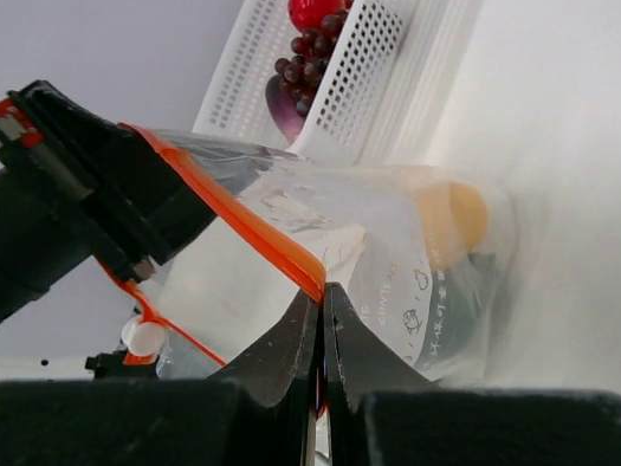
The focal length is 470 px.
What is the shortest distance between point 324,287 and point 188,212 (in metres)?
0.135

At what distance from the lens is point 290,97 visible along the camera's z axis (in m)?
0.598

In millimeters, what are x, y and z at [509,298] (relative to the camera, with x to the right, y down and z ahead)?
(152, 50, 346)

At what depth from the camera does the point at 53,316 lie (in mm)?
779

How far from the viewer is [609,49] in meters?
0.346

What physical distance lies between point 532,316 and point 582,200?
3.64 inches

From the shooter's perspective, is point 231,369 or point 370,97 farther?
point 370,97

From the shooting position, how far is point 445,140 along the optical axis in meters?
0.441

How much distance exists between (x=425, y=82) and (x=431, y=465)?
0.503 metres

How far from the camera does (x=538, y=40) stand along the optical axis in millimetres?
396

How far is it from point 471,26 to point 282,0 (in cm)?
31.8

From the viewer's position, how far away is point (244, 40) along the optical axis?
25.63 inches

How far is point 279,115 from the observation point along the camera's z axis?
60.6 centimetres

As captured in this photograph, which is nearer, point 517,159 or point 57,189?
point 57,189

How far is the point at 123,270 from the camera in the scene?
0.220 metres

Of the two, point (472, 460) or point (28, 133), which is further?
point (28, 133)

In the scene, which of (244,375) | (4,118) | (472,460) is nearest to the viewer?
(472,460)

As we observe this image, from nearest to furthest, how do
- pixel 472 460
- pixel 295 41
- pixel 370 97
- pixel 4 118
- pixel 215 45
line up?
pixel 472 460 < pixel 4 118 < pixel 370 97 < pixel 295 41 < pixel 215 45

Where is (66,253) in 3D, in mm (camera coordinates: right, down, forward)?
(-114, 10, 223)

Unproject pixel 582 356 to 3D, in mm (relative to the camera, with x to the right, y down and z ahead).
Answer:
(180, 82, 296)

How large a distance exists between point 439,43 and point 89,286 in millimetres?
671

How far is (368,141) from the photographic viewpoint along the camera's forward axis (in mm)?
524

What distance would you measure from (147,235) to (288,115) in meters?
0.396
